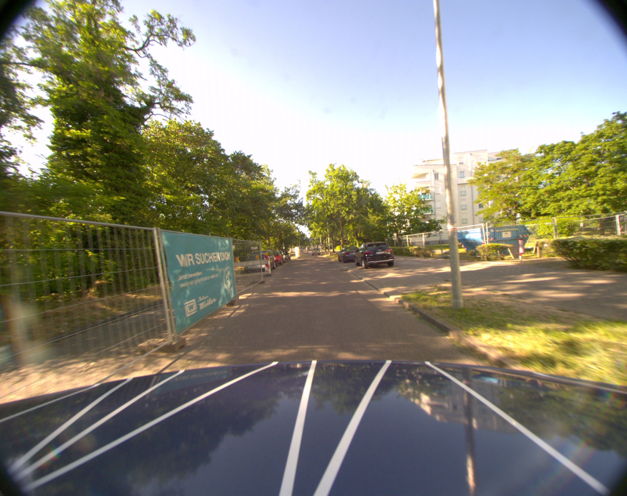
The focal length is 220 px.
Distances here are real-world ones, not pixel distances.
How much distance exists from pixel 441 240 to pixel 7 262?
5029cm

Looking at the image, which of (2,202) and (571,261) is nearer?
(2,202)

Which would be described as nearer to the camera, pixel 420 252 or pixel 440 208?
pixel 420 252

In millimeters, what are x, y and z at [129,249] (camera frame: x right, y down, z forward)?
(-7502, -54, 8931)

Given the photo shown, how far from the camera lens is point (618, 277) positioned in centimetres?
640

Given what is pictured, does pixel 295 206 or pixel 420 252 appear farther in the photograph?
pixel 295 206

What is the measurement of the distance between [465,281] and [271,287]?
7575 mm

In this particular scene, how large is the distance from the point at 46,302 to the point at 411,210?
106ft

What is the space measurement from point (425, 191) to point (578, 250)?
41.6 m

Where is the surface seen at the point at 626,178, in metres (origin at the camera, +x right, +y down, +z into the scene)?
(8.66, -1.99, 6.11)

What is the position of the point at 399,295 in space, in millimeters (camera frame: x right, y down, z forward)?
(2684, 1411, 6994)

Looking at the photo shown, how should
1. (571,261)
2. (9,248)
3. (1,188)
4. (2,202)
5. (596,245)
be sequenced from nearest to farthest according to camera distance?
(2,202) < (1,188) < (9,248) < (596,245) < (571,261)

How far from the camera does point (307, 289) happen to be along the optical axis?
29.6 feet

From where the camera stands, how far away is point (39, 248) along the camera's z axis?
527 centimetres

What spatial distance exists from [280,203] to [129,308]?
25.0 meters

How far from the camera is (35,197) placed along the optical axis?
453 cm

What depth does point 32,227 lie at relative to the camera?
5.01 meters

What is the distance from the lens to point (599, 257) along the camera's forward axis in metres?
6.58

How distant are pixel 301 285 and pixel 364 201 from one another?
57.3 ft

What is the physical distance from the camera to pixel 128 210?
8858mm

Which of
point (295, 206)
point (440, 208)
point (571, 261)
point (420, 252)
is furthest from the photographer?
point (440, 208)

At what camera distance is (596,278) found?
21.4ft

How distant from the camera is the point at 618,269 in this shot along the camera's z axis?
631 cm
